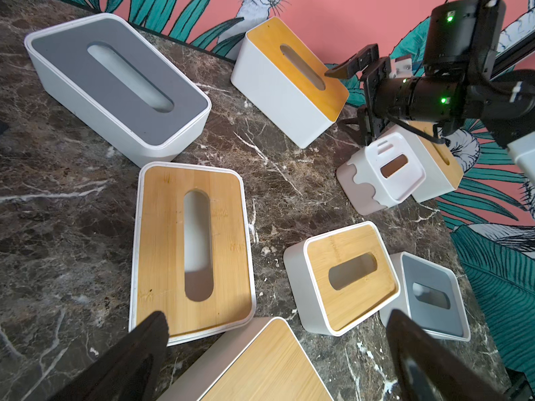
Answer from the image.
From this vantage point, how far off is the small bamboo box at 192,280?
[A] 538mm
[B] 246mm
[C] 112mm
B
Test item: indicate whether the small bamboo box at 192,280 is located left or right of the gripper.
[A] left
[B] right
A
